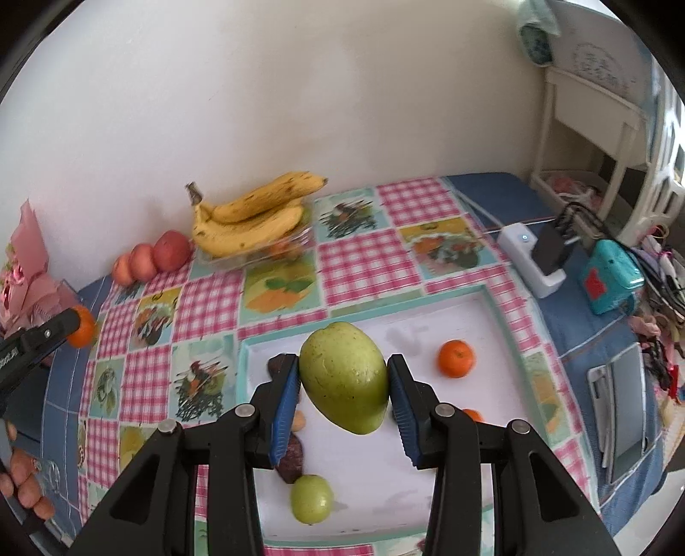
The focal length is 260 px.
the green fruit at (343,371), width I'd say 3.7 cm.
In terms of distance to the camera, which is greater: the white power strip at (517,240) or the green fruit at (343,371)? That would be the white power strip.
